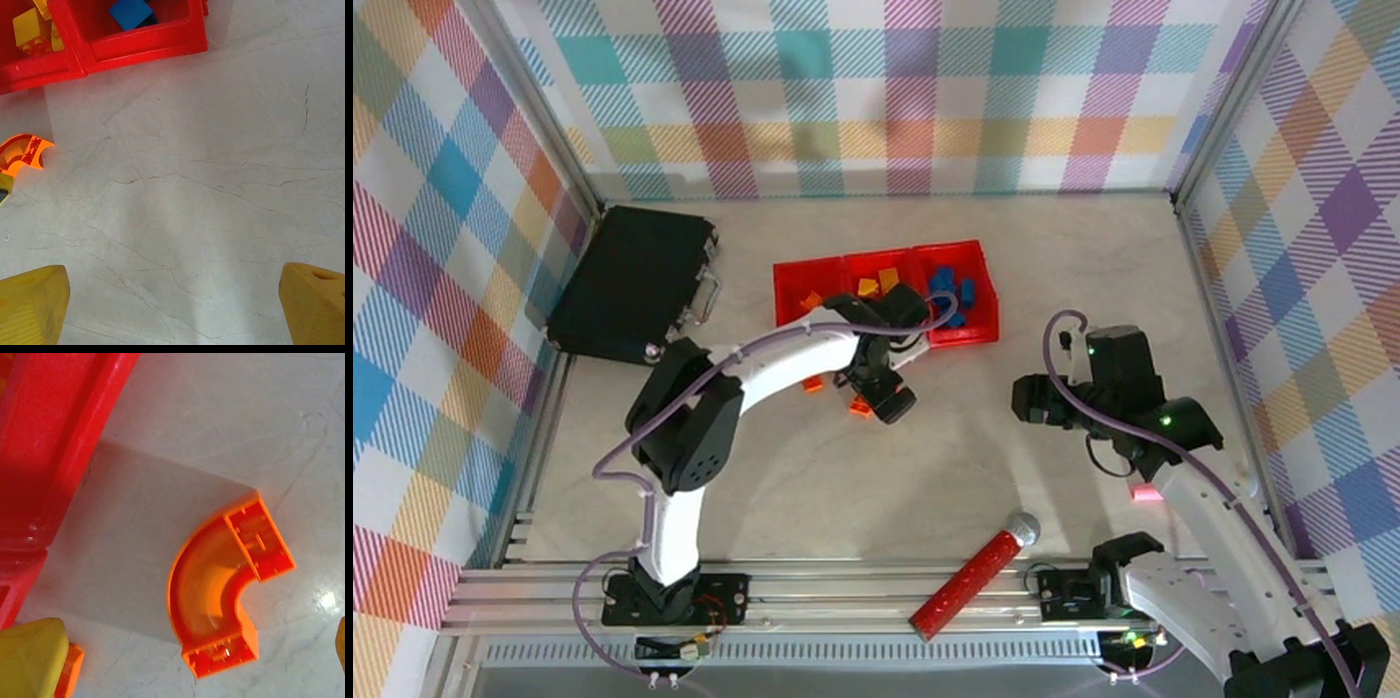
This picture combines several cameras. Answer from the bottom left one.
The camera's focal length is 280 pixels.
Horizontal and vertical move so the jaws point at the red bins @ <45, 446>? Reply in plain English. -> Move 4.5 centimeters left and 5.7 centimeters up to align with the red bins @ <45, 446>.
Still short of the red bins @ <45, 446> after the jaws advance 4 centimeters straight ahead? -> no
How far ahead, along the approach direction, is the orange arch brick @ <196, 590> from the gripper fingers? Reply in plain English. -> Approximately 3.0 centimeters.
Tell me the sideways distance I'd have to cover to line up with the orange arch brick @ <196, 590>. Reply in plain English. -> It's 0.2 centimeters left.
